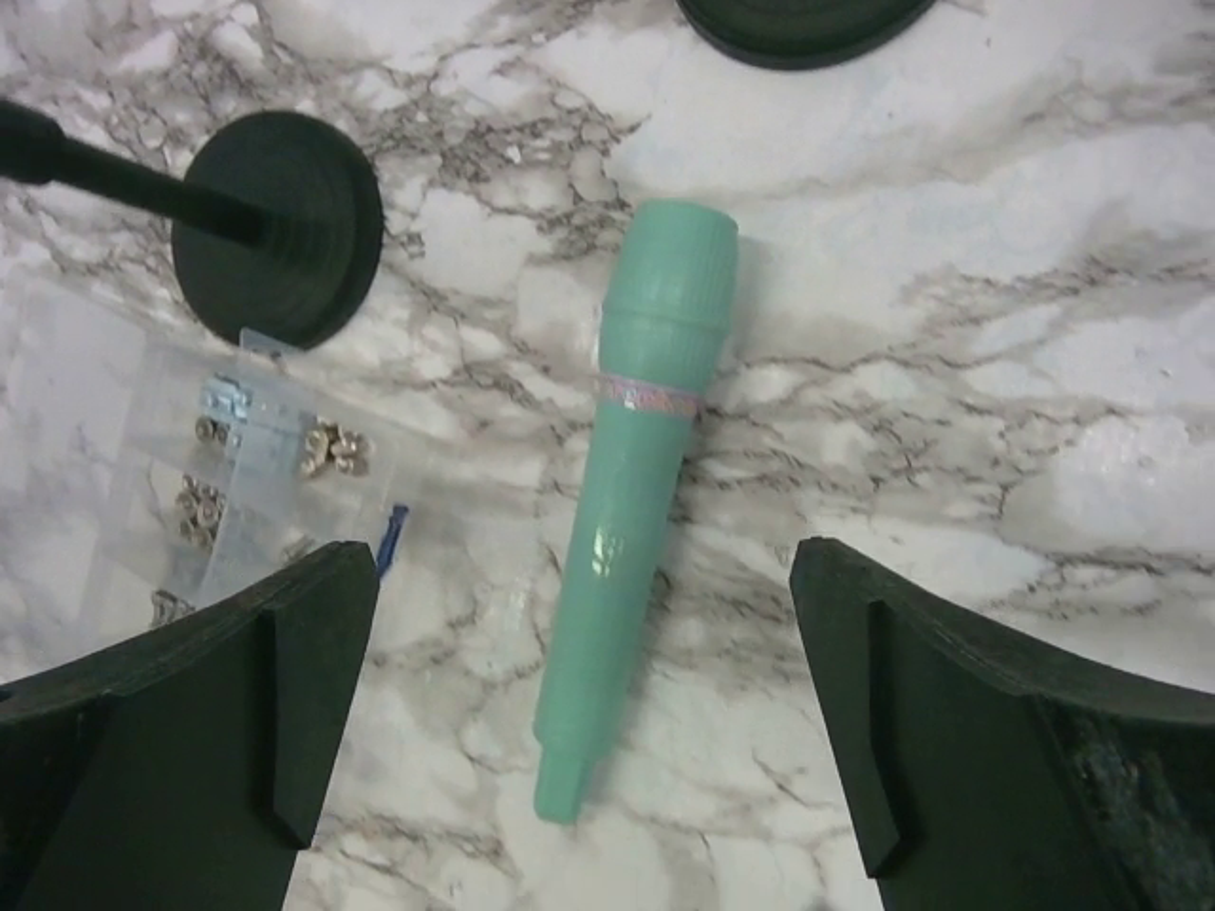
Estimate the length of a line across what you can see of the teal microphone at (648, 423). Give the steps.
Real size ≈ 21.5 cm
Endpoints: (588, 786), (685, 204)
Size in pixels = √((685 − 588)² + (786 − 204)²) = 590 px
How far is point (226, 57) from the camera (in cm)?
35.5
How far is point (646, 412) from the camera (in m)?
0.25
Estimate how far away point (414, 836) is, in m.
0.33
